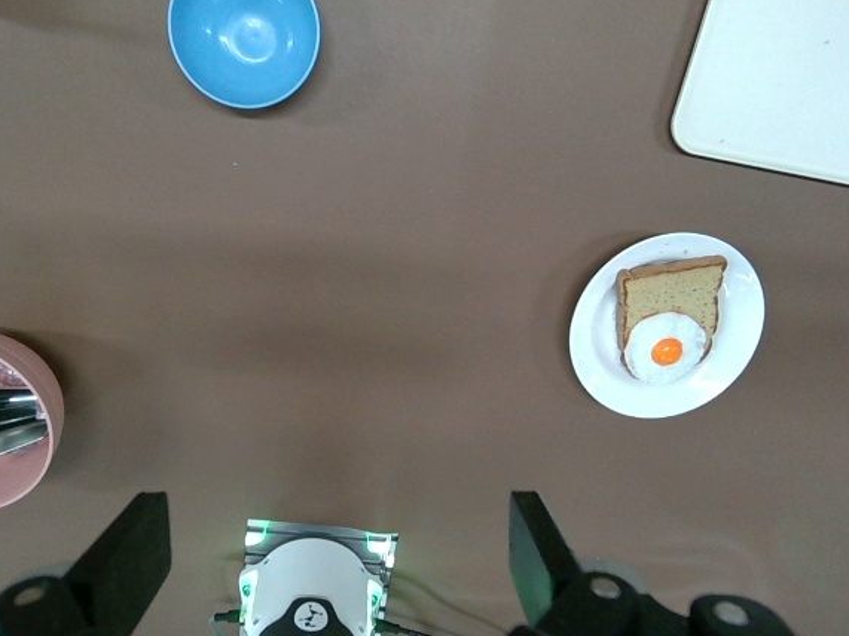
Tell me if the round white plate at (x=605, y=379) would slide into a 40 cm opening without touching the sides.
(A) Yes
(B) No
(A)

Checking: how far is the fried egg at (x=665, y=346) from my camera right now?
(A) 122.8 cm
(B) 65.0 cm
(B)

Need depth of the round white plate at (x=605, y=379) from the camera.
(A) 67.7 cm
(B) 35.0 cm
(A)

